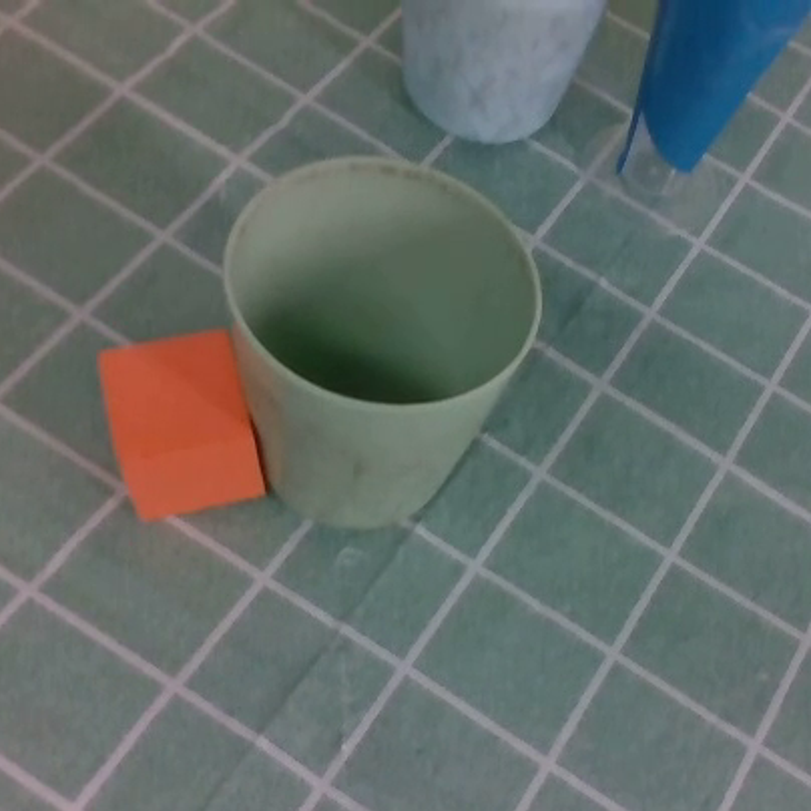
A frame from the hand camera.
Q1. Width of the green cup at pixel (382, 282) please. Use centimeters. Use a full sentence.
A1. To fit around the green cup at pixel (382, 282), the fingers should spread 8 cm.

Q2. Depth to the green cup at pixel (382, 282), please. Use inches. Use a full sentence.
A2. In camera coordinates, the green cup at pixel (382, 282) has a depth of 14 in.

